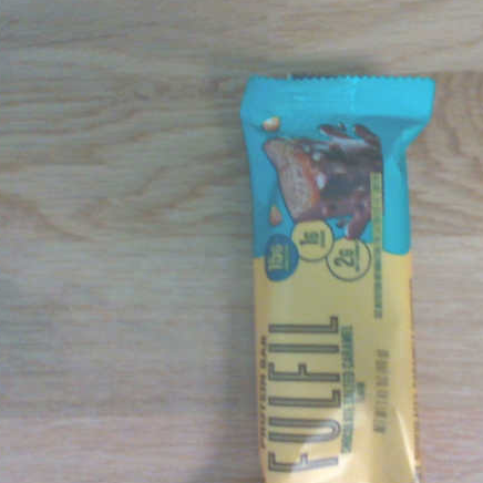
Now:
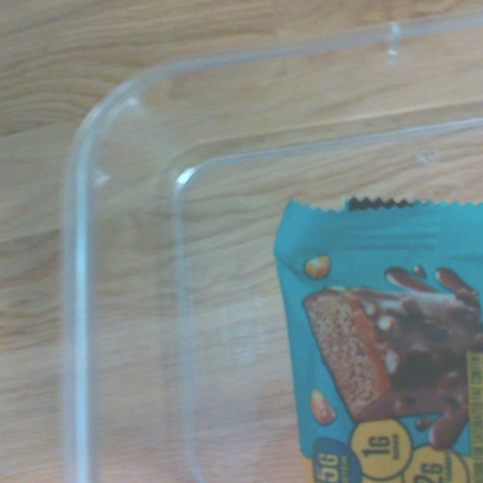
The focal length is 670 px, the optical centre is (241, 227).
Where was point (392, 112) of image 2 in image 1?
out of view
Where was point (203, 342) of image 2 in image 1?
out of view
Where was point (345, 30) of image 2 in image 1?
out of view
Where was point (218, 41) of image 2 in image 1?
out of view
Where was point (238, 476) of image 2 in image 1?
out of view
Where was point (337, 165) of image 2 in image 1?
out of view
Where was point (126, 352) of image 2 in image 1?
out of view
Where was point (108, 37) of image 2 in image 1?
out of view
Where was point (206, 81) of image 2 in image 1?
out of view
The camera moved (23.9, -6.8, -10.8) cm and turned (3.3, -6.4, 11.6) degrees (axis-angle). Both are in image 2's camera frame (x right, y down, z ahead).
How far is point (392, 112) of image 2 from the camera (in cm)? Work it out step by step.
In image 1: out of view, so can't triangulate
Estimated depth ≈ 30.0 cm
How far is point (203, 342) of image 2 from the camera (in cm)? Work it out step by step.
In image 1: out of view, so can't triangulate
Estimated depth ≈ 29.3 cm
